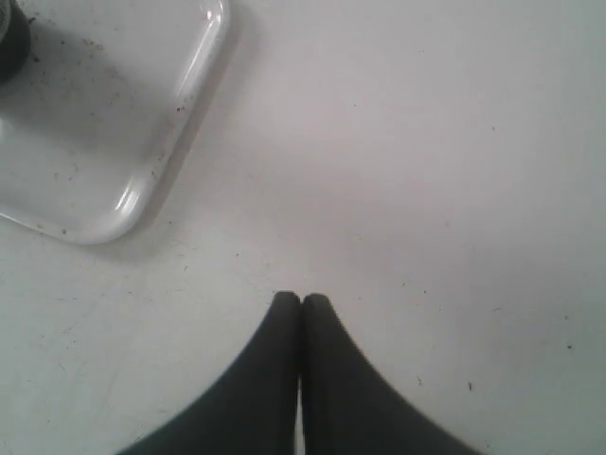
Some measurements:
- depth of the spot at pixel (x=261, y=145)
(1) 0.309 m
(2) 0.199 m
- (1)
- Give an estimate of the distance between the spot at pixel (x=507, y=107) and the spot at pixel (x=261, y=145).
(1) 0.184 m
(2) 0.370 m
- (1)
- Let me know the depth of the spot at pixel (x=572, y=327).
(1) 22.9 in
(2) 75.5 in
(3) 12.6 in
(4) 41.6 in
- (3)
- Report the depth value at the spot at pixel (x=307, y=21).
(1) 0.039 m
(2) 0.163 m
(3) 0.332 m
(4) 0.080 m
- (3)
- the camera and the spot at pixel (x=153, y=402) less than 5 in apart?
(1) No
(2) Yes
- (1)
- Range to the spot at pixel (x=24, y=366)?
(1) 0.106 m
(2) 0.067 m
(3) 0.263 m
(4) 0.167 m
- (3)
